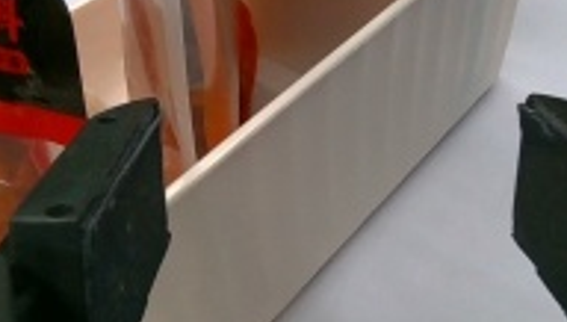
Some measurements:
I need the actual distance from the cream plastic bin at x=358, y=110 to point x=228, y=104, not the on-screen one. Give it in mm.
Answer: about 42 millimeters
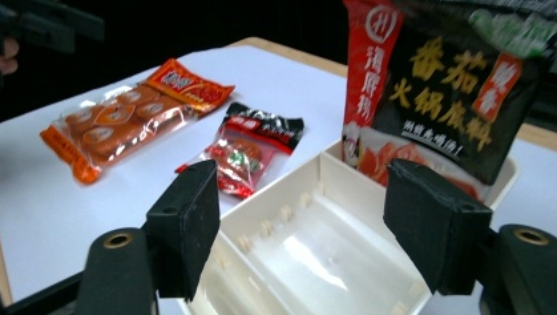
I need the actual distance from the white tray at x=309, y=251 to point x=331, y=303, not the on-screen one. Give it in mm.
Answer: about 48 millimeters
